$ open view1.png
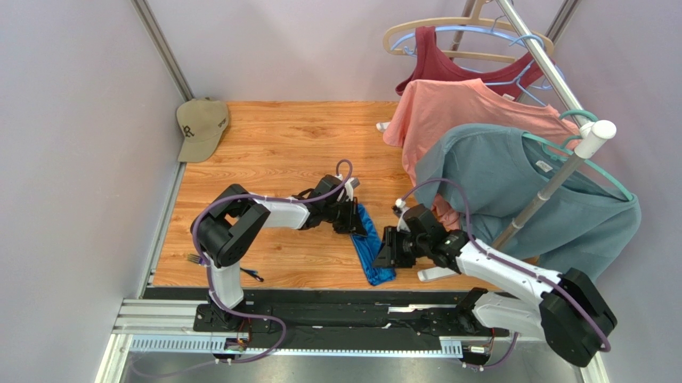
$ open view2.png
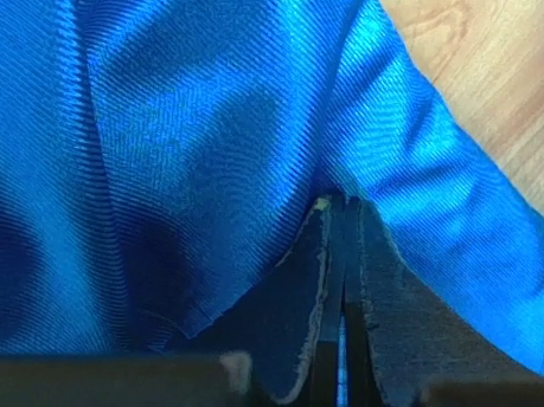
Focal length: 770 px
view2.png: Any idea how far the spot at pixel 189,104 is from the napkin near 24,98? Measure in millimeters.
I get 26mm.
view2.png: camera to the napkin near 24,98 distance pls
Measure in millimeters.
105mm from the camera.
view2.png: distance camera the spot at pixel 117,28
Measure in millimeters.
The depth is 111mm.
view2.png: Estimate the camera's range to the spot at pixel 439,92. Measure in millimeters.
I'd estimate 170mm.
